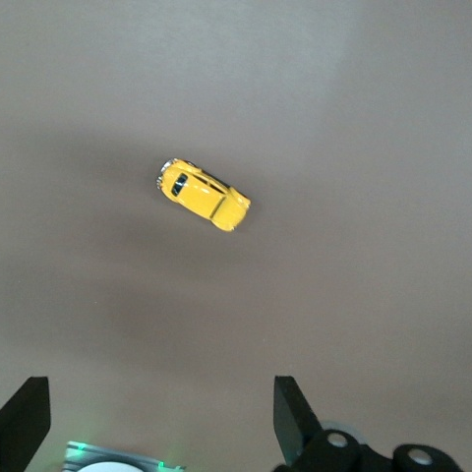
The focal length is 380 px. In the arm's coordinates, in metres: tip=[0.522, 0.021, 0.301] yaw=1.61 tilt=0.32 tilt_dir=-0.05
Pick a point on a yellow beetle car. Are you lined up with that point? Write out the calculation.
Yellow beetle car: at (187, 186)
Spot straight below the gripper: (184, 195)
Offset right in the image ≈ 0.003 m
Offset up in the image ≈ 0.010 m
Image right, in the arm's axes = (cos(yaw), sin(yaw)) = (cos(1.61), sin(1.61)) = (-0.039, 0.999)
Image up, in the arm's axes = (-sin(yaw), cos(yaw)) = (-0.999, -0.039)
Move = offset right × image right + offset up × image up = 0.003 × (-0.039, 0.999) + 0.010 × (-0.999, -0.039) = (-0.010, 0.003) m
Target = tip + move = (0.522, 0.021) + (-0.010, 0.003) = (0.512, 0.024) m
Length of the move = √((-0.010)² + 0.003²) = 0.010 m
Lined up (within 0.02 m)? 0.010 < 0.02, so yes
